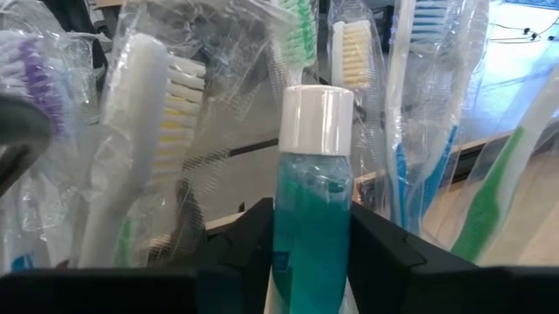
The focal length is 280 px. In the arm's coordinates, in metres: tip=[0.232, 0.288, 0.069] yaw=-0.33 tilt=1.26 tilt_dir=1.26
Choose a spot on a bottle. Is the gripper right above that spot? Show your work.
Bottle: pixel (315, 174)
Spot straight below the gripper: (307, 208)
Error right in the picture: about 0.002 m
Error up in the picture: about -0.011 m (measured parallel to the ground, though from here the point appears above the landing spot)
Picture right, in the arm's axes = (cos(yaw), sin(yaw)) = (cos(-0.33), sin(-0.33)) = (0.946, -0.324)
Picture up, in the arm's axes = (-sin(yaw), cos(yaw)) = (0.324, 0.946)
Move = error right * picture right + error up * picture up = 0.002 * (0.946, -0.324) + (-0.011) * (0.324, 0.946) = (-0.002, -0.011) m
Goal = tip + move = (0.232, 0.288) + (-0.002, -0.011) = (0.230, 0.277) m
Length of the move = sqrt((-0.002)^2 + (-0.011)^2) = 0.011 m
Lined up (within 0.02 m)? 0.011 < 0.02, so yes
